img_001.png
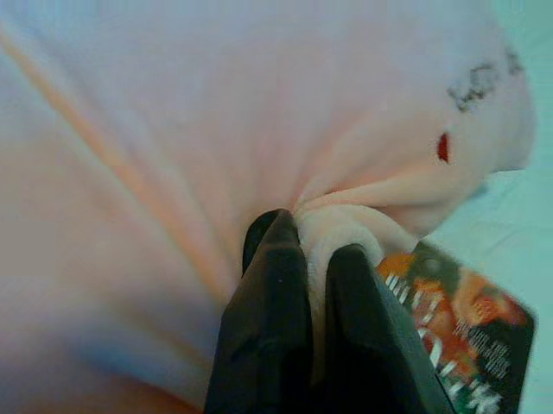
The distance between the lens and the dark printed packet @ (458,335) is 8.5 inches.
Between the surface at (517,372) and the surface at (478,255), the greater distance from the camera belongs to the surface at (478,255).
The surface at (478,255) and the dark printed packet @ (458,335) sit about 2.8 inches from each other.
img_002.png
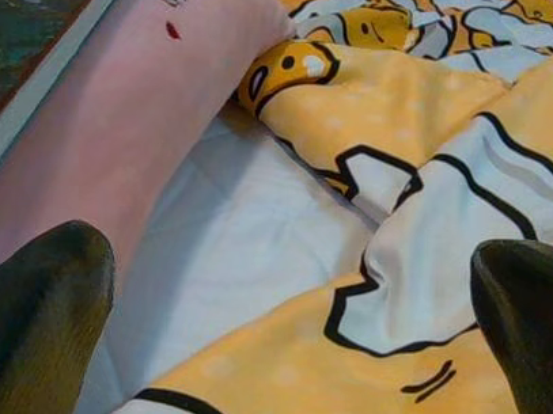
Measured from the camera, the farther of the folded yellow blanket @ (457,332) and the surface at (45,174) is the folded yellow blanket @ (457,332).
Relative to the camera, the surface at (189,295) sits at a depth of 10.4 inches.
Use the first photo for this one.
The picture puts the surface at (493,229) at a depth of 10.8 inches.
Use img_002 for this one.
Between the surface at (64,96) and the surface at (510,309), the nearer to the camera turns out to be the surface at (510,309).
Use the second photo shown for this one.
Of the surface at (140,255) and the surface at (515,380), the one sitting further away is the surface at (140,255).
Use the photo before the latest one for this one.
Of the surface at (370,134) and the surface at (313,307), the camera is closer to the surface at (313,307).
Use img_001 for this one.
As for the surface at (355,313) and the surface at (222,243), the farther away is the surface at (222,243).
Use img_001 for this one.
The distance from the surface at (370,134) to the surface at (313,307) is 2.5 inches.
